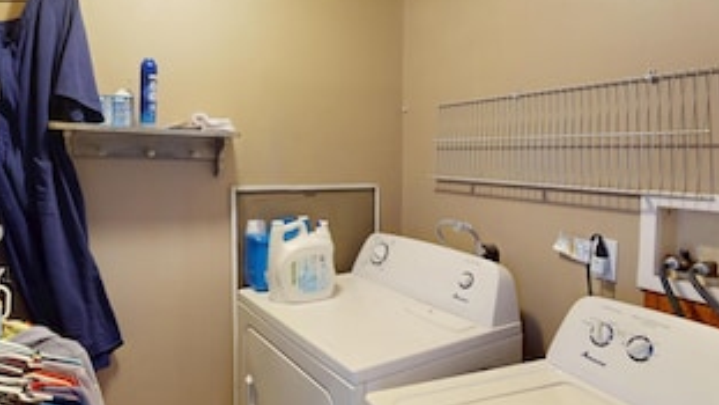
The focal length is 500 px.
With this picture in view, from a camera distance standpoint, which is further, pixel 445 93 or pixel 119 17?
pixel 445 93

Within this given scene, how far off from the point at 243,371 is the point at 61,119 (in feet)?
3.86

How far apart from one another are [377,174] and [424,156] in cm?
24

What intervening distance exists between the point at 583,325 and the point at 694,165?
1.65 ft

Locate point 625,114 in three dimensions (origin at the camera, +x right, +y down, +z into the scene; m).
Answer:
(0.76, -0.26, 1.52)

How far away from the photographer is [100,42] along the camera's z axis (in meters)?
1.81

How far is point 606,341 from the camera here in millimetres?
1370

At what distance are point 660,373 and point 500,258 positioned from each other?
754mm

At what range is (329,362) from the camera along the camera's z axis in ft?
4.64

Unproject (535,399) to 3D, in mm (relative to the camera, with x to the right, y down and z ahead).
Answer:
(416, 472, 1288)

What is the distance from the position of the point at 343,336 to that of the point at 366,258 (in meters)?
0.72

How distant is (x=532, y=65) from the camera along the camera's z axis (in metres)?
1.79

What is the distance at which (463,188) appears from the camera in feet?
6.99

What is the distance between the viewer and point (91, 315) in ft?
5.66

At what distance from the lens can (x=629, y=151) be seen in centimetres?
152

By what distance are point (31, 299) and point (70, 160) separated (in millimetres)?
493

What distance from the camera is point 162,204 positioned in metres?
1.99

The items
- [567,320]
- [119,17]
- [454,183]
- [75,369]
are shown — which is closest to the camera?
[75,369]

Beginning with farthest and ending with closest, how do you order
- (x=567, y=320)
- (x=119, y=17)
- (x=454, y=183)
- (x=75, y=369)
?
(x=454, y=183), (x=119, y=17), (x=567, y=320), (x=75, y=369)

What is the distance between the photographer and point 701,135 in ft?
4.43

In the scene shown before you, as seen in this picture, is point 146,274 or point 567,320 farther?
point 146,274

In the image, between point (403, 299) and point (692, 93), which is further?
point (403, 299)

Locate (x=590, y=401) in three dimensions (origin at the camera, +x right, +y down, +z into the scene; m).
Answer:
(0.55, 0.47, 1.29)
